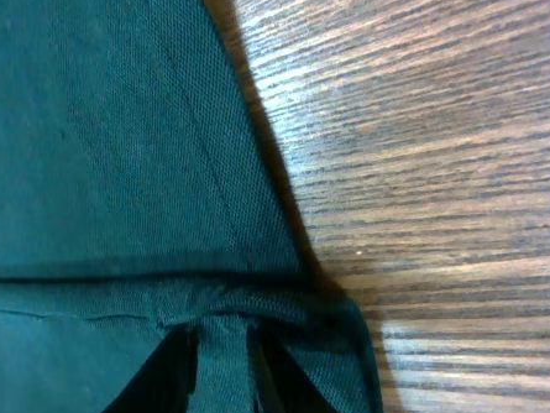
Measured at the fingertips, my distance to the dark fabric at pixel 61,233 is 8.0 centimetres.
